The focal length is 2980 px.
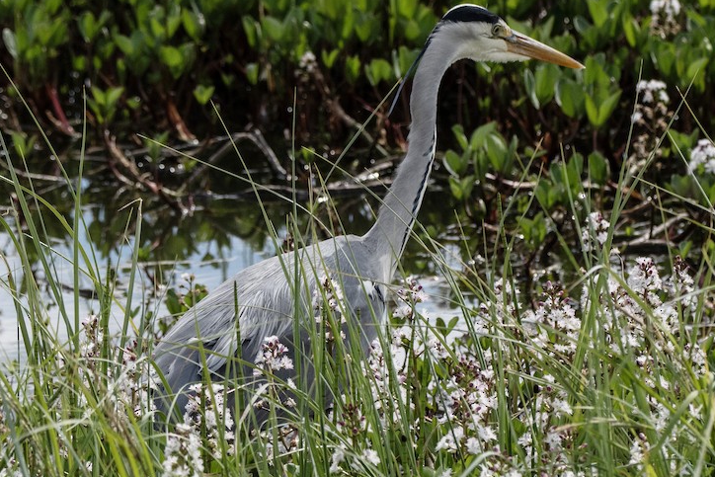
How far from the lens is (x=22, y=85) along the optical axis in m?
13.3

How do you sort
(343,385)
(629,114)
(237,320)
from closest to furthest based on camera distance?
1. (237,320)
2. (343,385)
3. (629,114)

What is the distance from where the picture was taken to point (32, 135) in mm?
13644

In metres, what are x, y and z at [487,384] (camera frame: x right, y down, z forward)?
(0.30, 0.33, 6.82)

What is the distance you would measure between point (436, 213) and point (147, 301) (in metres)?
4.63

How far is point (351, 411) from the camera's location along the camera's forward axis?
628 centimetres

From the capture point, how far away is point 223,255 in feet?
37.2

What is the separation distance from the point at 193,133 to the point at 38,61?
2.62 feet

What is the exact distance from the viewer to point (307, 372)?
800 cm

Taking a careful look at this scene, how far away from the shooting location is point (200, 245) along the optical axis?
11.5 metres

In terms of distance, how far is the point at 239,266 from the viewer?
11.1m

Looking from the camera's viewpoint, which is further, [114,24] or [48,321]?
[114,24]

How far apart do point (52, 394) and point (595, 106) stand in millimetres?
5240

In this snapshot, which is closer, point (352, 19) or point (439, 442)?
point (439, 442)

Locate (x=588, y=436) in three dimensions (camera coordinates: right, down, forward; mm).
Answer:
(452, 387, 5838)

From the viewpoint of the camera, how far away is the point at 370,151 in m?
12.8

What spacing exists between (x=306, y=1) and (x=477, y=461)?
840 cm

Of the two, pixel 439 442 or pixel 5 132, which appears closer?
pixel 439 442

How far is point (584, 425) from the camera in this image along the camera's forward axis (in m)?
5.47

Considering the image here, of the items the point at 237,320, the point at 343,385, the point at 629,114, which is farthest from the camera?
the point at 629,114

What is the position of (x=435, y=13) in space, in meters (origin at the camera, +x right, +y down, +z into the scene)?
(0.35, -1.02, 13.46)

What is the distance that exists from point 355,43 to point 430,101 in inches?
173

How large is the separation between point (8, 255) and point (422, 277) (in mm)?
1609
